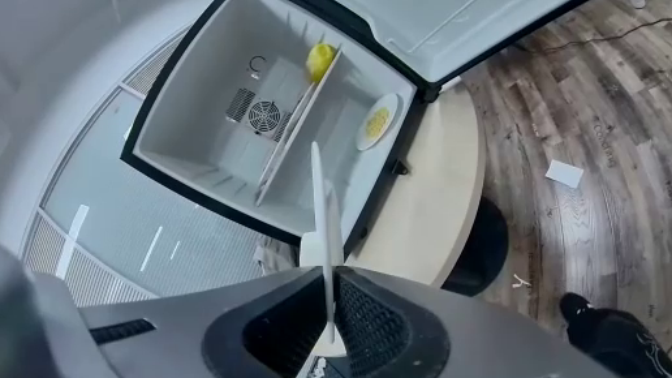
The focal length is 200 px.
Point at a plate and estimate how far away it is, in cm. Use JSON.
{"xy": [379, 115], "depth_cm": 44.8}
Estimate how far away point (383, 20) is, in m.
0.270
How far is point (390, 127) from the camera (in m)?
0.390
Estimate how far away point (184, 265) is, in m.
0.971
